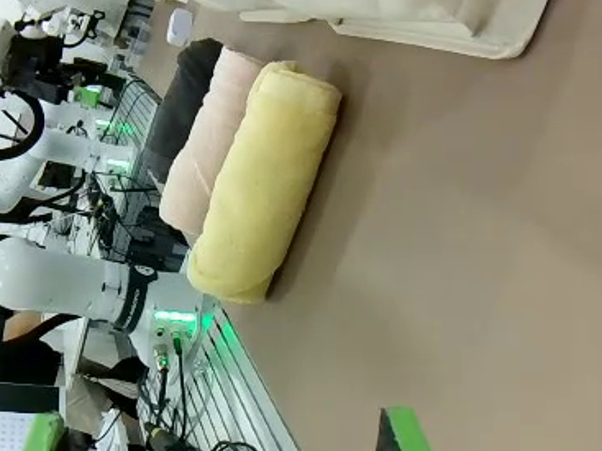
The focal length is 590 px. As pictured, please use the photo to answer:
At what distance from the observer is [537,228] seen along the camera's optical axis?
30.8 centimetres

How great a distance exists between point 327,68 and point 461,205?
26.4cm

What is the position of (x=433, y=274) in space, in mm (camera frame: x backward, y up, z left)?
(-371, -30, -85)

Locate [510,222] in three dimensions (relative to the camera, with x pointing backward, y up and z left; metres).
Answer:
(-0.325, 0.003, -0.120)

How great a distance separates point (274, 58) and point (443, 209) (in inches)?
15.54

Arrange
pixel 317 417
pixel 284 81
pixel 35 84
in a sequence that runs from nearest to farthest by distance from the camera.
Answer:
pixel 317 417
pixel 284 81
pixel 35 84

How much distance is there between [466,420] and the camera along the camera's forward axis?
0.31m

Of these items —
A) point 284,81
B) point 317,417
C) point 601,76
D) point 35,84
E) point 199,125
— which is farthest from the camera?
point 35,84

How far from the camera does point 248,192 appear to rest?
0.51 meters

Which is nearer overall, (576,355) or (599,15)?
(576,355)

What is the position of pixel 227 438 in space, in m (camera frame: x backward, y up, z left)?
(-0.869, -0.329, 0.110)

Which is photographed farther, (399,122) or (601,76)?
(399,122)

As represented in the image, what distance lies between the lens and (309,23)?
641mm

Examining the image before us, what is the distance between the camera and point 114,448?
1.26 metres

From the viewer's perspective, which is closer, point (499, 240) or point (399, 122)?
point (499, 240)

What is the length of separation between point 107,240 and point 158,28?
102.0 centimetres

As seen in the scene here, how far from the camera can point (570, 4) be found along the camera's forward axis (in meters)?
0.32

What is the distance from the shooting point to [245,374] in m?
0.88

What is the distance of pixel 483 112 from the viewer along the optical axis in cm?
36.8

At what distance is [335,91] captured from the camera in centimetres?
50.3

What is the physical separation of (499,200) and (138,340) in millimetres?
869

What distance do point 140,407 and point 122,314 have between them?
32.6 cm

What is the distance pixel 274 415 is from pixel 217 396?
0.638 ft
